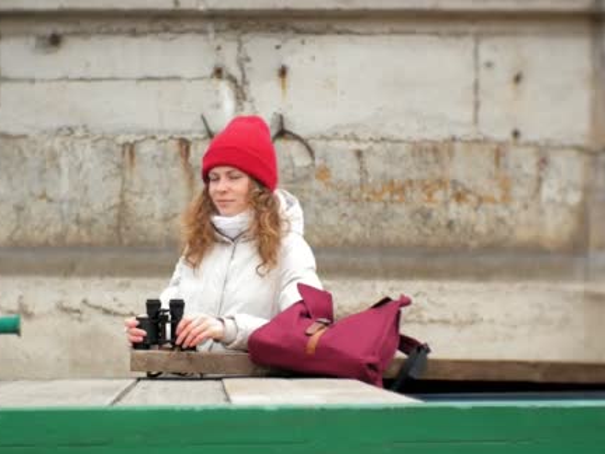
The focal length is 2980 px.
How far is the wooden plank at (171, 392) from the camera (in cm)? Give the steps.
Opposite edges: (118, 401), (227, 400)
Physical size ≈ 30.6 cm
Size in pixels = √((227 - 118)² + (401 - 400)²) = 109 px
Depth = focal length × physical size / size in pixels = 2980 × 30.6 / 109 = 836.6 cm
